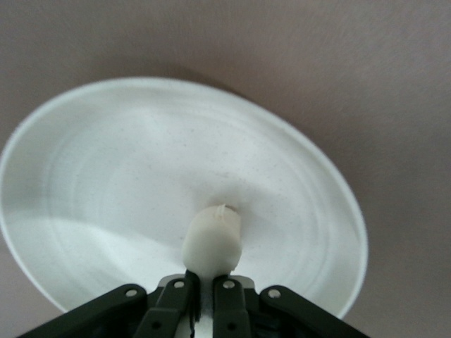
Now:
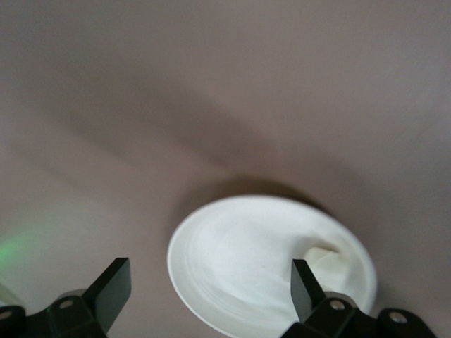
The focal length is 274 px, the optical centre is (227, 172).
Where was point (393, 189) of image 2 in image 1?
[396, 44]
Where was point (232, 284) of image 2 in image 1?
[145, 274]
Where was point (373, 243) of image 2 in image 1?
[362, 172]
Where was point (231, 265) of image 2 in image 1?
[133, 243]
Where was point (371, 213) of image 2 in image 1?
[355, 110]
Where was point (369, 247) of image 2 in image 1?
[356, 181]
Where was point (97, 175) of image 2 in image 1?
out of view
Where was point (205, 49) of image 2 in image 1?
out of view
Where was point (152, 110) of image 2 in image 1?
out of view
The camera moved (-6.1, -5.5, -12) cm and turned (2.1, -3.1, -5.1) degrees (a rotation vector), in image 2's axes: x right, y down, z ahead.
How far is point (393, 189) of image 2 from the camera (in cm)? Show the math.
Match in image 1: (396, 44)
Lens distortion: small
Corrected for the turn = (396, 44) rotated by (-2.1, 3.1, 5.1) degrees = (425, 68)
Disparity in y = 68 - 189 = -121 px
Pixels from centre = 68 - 172 = -104 px
Depth = (focal length * move down - pixels from centre * move ahead) / disparity = (274 * (-5.5) - (-104) * (-12)) / (-121) = (-1507 - 1248) / (-121) = -2755 / (-121) = 22.8 cm
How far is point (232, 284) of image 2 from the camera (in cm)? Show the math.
Match in image 1: (145, 274)
Lens distortion: small
Corrected for the turn = (145, 274) rotated by (-2.1, 3.1, 5.1) degrees = (151, 277)
Disparity in x = 151 - 232 = -81 px
Pixels from centre = 151 - 227 = -76 px
Depth = (focal length * move right - pixels from centre * move ahead) / disparity = (274 * (-6.1) - (-76) * (-12)) / (-81) = (-1671.4 - 912) / (-81) = -2583.4 / (-81) = 31.9 cm
